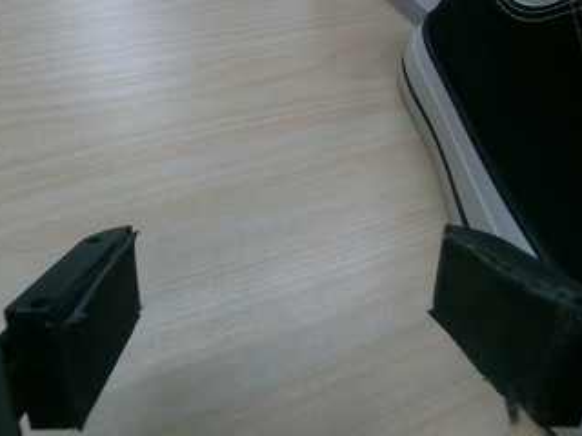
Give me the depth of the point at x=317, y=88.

0.219 meters

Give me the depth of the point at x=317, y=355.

0.137 meters

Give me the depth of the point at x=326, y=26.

0.256 meters

